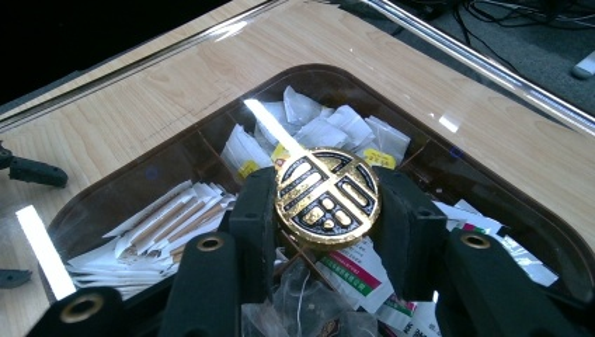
Operator: Pixel (491,233) is how far from the camera?
A) 19.0 cm B) 30.7 cm C) 11.8 cm D) 7.3 cm
Robot: A
Operator: In the actual world, pixel (230,142) is how far from pixel (265,91)?
A) 5.4 cm B) 2.7 cm
Robot: A
Operator: Tell me the distance from the viewpoint to pixel (265,91).
A) 26.1 cm B) 17.2 cm
Robot: A
Operator: What depth does the camera see pixel (373,313) at?
A) 7.8 cm B) 16.5 cm
Robot: B
